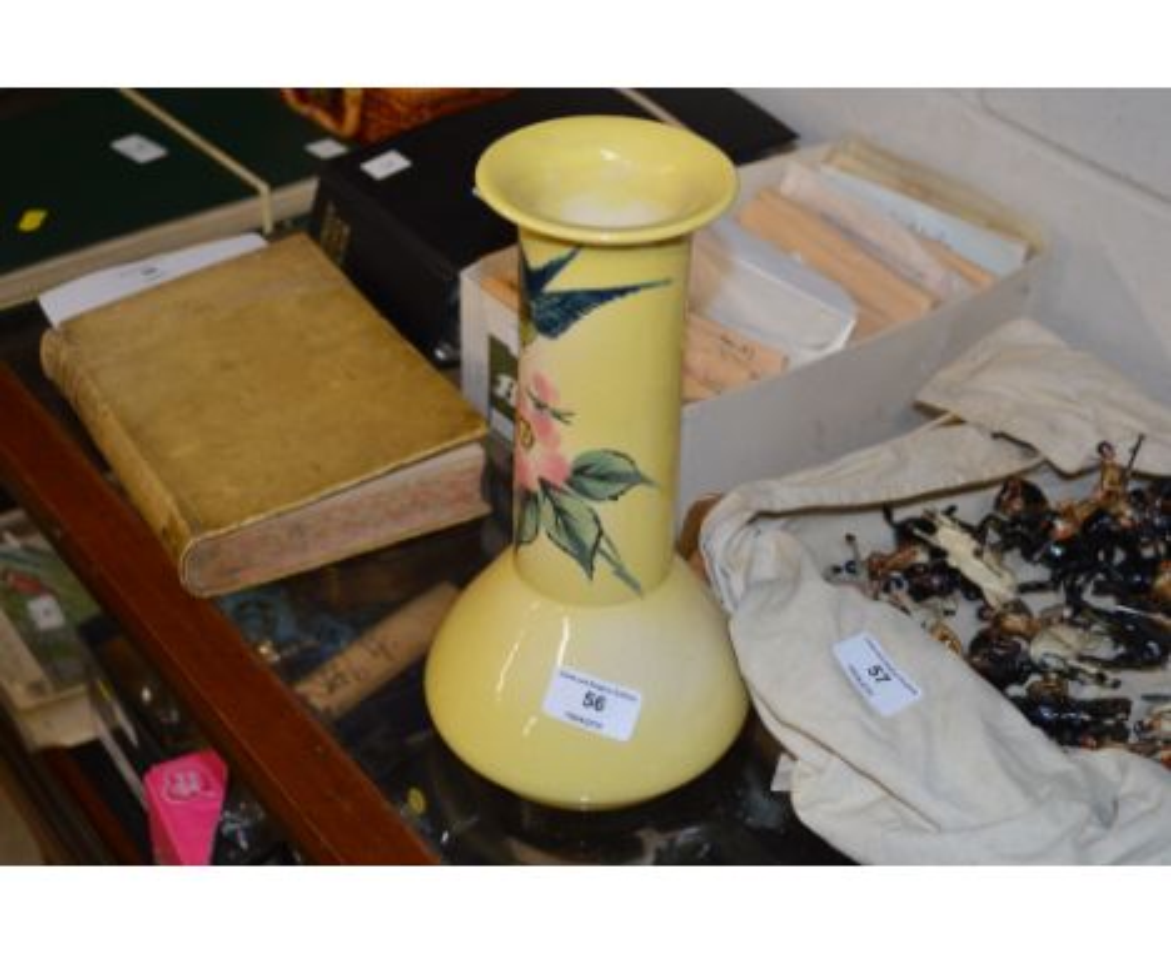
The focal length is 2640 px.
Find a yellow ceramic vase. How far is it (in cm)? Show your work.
Position in the image: (596, 484)
Endpoints: (581, 804), (611, 118)
Size in the image = sqrt((611 - 581)**2 + (804 - 118)**2) = 687 px
Real size ~ 28.4 cm
Distance from the camera = focal length * real size / size in the image = 2640 * 28.4 / 687 = 109.1 cm
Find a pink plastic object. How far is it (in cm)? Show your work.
Position in the image: (186, 807)
Endpoints: (176, 864), (198, 752)
Size in the image = sqrt((198 - 176)**2 + (864 - 752)**2) = 114 px
Real size ~ 5.7 cm
Distance from the camera = focal length * real size / size in the image = 2640 * 5.7 / 114 = 132.0 cm
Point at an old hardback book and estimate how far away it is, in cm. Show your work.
Position in the image: (266, 416)
Endpoints: (41, 346), (486, 506)
Size in the image = sqrt((486 - 41)**2 + (506 - 346)**2) = 473 px
Real size ~ 22.3 cm
Distance from the camera = focal length * real size / size in the image = 2640 * 22.3 / 473 = 124.5 cm
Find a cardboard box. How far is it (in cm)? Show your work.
Position in the image: (791, 396)
Endpoints: (471, 401), (1027, 311)
Size in the image = sqrt((1027 - 471)**2 + (401 - 311)**2) = 563 px
Real size ~ 26.9 cm
Distance from the camera = focal length * real size / size in the image = 2640 * 26.9 / 563 = 126.1 cm
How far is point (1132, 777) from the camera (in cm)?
107.3
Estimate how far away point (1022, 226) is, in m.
1.32
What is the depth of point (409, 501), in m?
1.24
